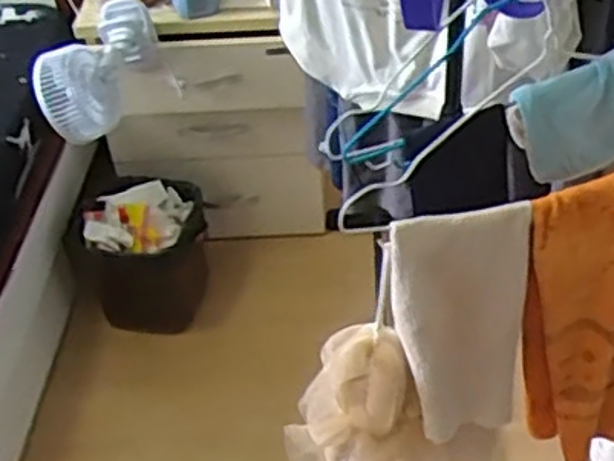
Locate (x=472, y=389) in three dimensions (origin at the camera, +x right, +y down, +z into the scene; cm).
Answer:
(15.9, 15.2, 83.1)

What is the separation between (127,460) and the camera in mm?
1571

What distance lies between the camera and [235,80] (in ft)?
5.269

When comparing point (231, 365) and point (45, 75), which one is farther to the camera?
point (231, 365)

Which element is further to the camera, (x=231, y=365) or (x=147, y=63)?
(x=231, y=365)

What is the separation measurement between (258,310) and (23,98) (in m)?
0.621

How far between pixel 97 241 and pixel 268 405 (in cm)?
45.7

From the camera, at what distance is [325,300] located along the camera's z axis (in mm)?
1871

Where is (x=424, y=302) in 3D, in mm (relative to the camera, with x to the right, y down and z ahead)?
(104, 63, 756)

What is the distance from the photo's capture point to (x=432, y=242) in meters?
0.730

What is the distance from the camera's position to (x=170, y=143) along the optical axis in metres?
1.767

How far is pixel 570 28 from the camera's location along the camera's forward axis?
87.1 centimetres

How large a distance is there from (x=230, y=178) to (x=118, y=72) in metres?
0.433

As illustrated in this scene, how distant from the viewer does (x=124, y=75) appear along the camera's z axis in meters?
1.518

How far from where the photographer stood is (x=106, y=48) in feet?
4.720

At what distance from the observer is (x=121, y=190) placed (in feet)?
5.717

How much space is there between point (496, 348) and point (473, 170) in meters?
0.300

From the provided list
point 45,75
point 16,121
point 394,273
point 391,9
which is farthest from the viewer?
point 16,121

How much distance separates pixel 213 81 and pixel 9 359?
0.601 m

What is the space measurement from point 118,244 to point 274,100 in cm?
39.8

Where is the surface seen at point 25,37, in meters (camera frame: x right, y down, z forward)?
(-0.575, -0.396, 1.776)

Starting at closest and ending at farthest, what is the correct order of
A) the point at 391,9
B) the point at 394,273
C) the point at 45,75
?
the point at 394,273 → the point at 391,9 → the point at 45,75
